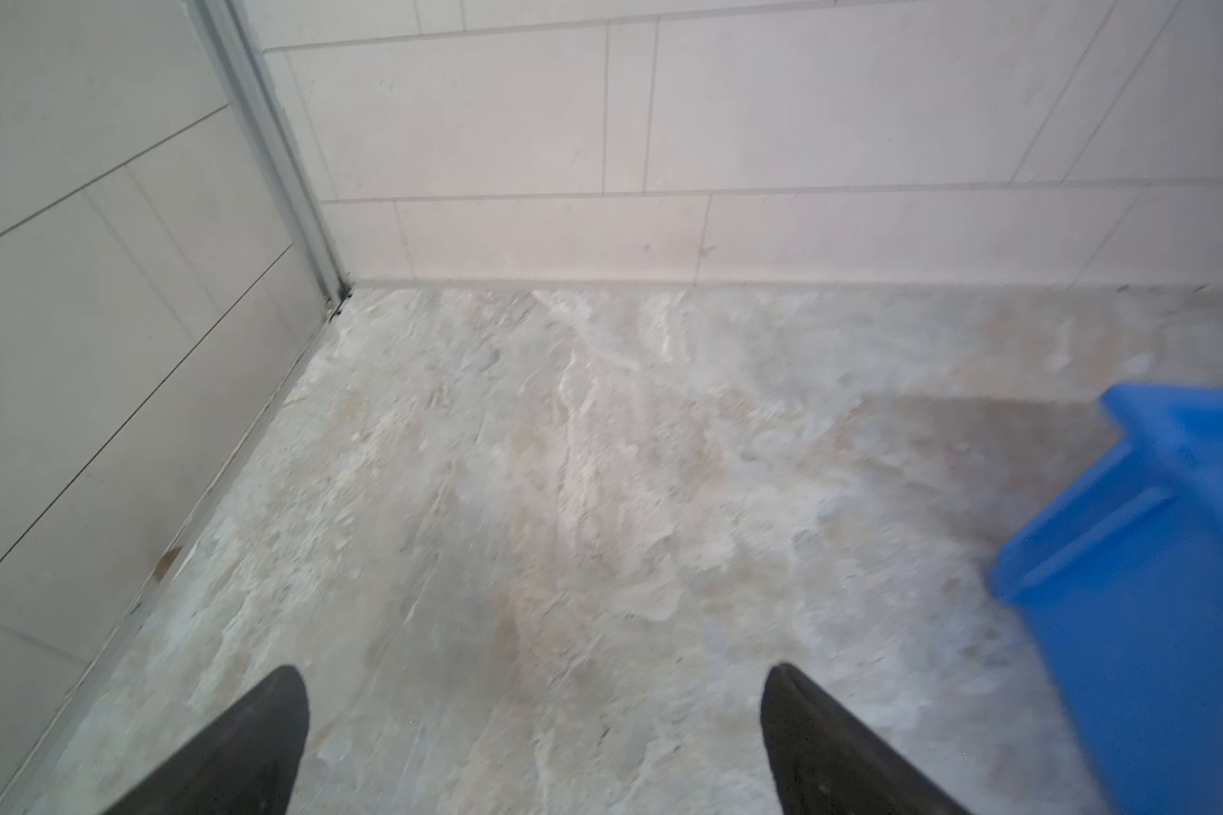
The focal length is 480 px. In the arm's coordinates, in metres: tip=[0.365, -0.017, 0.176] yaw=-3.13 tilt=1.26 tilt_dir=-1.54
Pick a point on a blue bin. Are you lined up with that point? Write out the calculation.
Blue bin: at (1106, 568)
Spot straight below the gripper: (573, 802)
Gap right in the image ≈ 0.228 m
Gap up in the image ≈ 0.060 m
Image right, in the arm's axes = (cos(yaw), sin(yaw)) = (cos(-3.13), sin(-3.13)) = (-1.000, -0.012)
Image up, in the arm's axes = (-sin(yaw), cos(yaw)) = (0.012, -1.000)
Move = gap right × image right + gap up × image up = 0.228 × (-1.000, -0.012) + 0.060 × (0.012, -1.000) = (-0.227, -0.063) m
Goal = tip + move = (0.365, -0.017) + (-0.227, -0.063) = (0.138, -0.080) m
Length of the move = √((-0.227)² + (-0.063)²) = 0.236 m
Lined up (within 0.02 m)? 0.236 ≥ 0.02, so no
